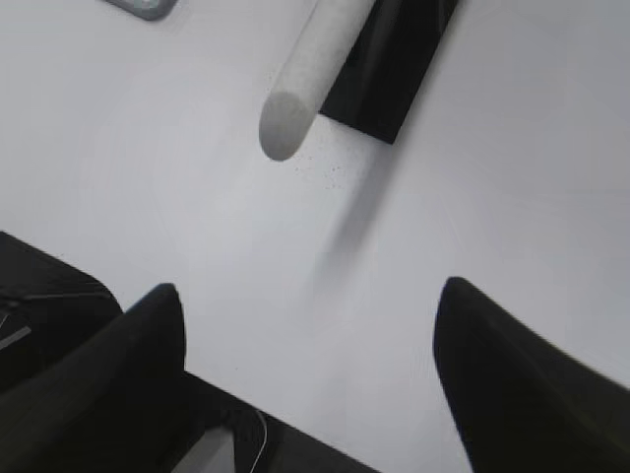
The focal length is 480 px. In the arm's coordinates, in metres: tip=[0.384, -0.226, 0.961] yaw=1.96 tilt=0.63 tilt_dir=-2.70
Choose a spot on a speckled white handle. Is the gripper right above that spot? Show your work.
Speckled white handle: pixel (307, 78)
Going straight down, the gripper lands at: (319, 318)
Gap right in the picture ≈ -0.002 m
Gap up in the picture ≈ 0.084 m
Picture right, in the arm's axes = (cos(yaw), sin(yaw)) = (cos(1.96), sin(1.96)) = (-0.379, 0.925)
Picture up, in the arm's axes = (-sin(yaw), cos(yaw)) = (-0.925, -0.379)
Move = gap right × picture right + gap up × picture up = -0.002 × (-0.379, 0.925) + 0.084 × (-0.925, -0.379) = (-0.077, -0.034) m
Target = tip + move = (0.384, -0.226) + (-0.077, -0.034) = (0.307, -0.260) m
Length of the move = √((-0.077)² + (-0.034)²) = 0.084 m
Lined up (within 0.02 m)? 0.084 ≥ 0.02, so no
